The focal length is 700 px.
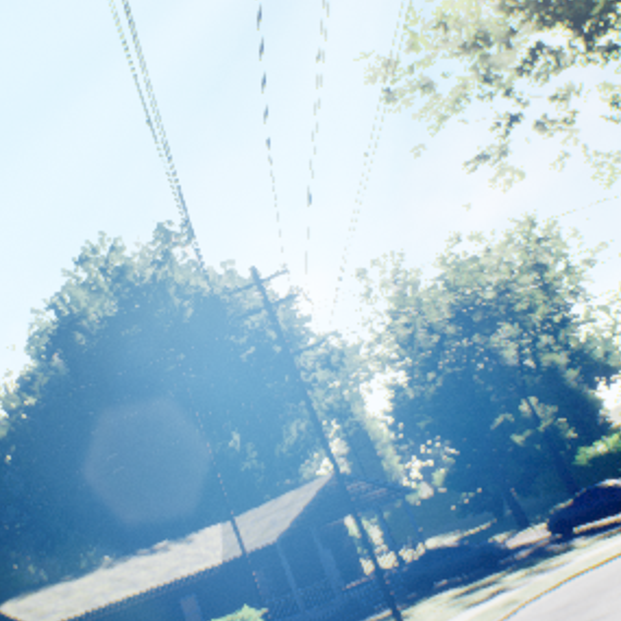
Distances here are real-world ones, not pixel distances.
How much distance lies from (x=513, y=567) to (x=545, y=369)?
4965 centimetres

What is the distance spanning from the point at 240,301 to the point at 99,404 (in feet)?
61.3

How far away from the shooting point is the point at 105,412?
50003 millimetres

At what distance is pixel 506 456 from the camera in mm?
61658

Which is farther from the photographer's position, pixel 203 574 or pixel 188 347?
pixel 188 347

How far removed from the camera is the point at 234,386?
6420 centimetres

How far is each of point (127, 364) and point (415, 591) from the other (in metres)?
24.3

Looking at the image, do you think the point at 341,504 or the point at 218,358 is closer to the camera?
the point at 341,504

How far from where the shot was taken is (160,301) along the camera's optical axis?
5394cm

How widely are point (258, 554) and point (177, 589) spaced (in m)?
5.61

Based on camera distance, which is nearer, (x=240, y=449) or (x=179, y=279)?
(x=240, y=449)

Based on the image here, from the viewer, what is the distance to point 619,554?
81.7 ft

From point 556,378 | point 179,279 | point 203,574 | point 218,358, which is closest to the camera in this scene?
point 203,574

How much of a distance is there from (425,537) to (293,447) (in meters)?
30.1

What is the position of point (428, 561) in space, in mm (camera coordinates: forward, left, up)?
(33211, -5045, -11602)

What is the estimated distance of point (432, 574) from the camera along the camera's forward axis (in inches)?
1297

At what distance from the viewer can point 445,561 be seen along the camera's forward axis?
32930mm

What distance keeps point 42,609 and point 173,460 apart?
59.8ft

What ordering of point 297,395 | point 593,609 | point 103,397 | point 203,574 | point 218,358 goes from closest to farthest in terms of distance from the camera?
1. point 593,609
2. point 203,574
3. point 103,397
4. point 218,358
5. point 297,395

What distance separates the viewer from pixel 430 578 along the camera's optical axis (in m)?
32.9

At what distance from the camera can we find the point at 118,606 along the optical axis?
3128 centimetres

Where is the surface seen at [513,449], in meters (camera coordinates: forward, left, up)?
(61.45, -16.17, -11.79)

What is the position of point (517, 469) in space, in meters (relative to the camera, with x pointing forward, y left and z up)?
(60.48, -16.25, -13.20)
